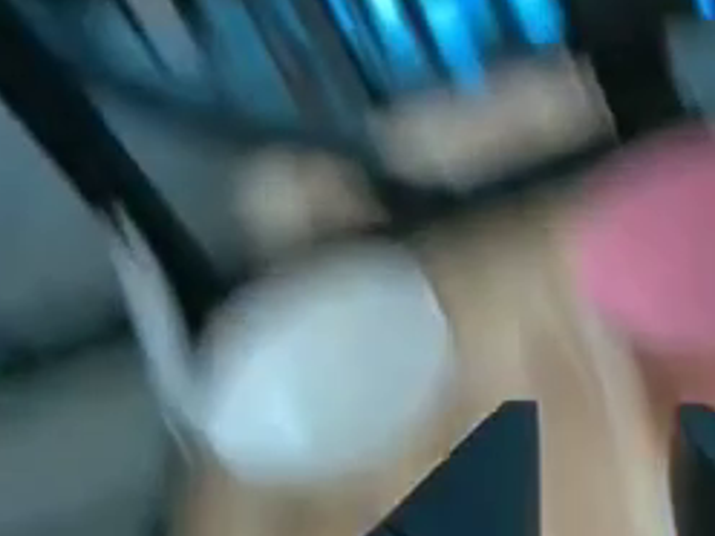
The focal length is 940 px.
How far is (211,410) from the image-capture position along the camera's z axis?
22.68 inches

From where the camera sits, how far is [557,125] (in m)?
0.773

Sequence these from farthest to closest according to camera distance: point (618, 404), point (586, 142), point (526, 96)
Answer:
point (526, 96) > point (586, 142) > point (618, 404)

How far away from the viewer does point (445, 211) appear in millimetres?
707

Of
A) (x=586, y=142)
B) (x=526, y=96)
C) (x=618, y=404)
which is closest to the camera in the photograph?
(x=618, y=404)

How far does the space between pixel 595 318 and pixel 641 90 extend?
0.543 feet

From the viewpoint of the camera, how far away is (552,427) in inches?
20.96

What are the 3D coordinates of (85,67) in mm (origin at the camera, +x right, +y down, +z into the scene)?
(-166, -126, 632)

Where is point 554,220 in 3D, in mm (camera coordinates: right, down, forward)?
(147, -35, 680)

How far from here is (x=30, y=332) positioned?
0.880m

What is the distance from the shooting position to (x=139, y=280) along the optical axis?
69.7 centimetres

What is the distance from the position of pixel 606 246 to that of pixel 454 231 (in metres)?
0.201

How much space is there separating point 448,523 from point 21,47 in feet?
1.964

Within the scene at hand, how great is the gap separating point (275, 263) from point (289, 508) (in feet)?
0.821

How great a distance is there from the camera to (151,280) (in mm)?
696

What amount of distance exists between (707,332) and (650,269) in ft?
0.166

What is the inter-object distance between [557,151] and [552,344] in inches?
8.18

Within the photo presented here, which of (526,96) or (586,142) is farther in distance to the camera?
(526,96)

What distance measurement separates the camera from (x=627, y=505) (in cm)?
46.9

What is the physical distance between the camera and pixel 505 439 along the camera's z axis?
0.091 metres

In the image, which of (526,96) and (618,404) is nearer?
(618,404)

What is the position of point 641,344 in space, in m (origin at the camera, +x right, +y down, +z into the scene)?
(0.150, 0.040, 0.476)
